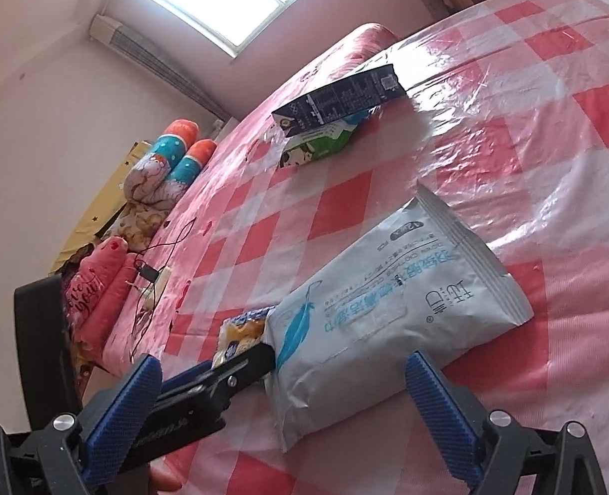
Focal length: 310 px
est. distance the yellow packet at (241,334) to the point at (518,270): 7 in.
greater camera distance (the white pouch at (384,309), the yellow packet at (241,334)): The yellow packet.
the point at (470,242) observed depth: 5 in.
